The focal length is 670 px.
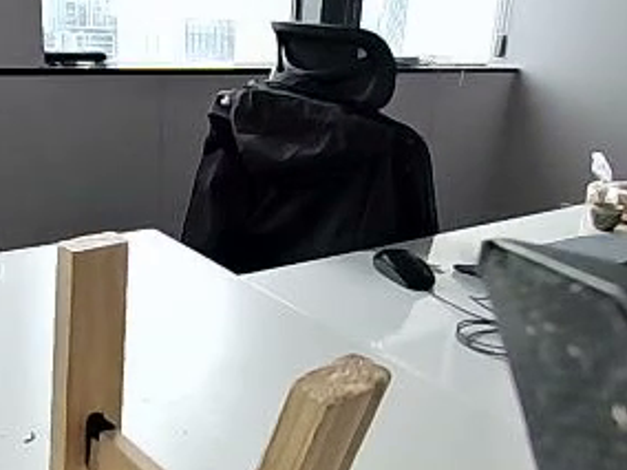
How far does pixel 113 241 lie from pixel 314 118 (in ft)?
2.569

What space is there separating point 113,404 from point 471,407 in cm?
40.6

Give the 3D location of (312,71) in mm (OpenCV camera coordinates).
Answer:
(-4, -285, 1162)

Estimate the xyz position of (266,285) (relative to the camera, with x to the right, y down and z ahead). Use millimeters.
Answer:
(-66, 69, 901)

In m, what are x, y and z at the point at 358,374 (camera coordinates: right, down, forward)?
(0.015, 0.049, 0.238)

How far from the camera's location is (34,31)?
4.767ft

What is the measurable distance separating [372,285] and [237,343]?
25.5cm

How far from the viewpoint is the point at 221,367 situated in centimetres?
69.1

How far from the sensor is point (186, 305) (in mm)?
821

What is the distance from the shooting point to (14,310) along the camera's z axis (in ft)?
2.503

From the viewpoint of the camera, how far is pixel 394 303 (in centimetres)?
87.8

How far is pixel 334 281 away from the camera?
0.927 meters

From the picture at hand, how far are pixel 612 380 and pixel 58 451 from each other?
0.325 m

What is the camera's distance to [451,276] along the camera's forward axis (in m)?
0.976

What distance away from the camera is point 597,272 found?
0.079 meters

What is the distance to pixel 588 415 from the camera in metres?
0.077
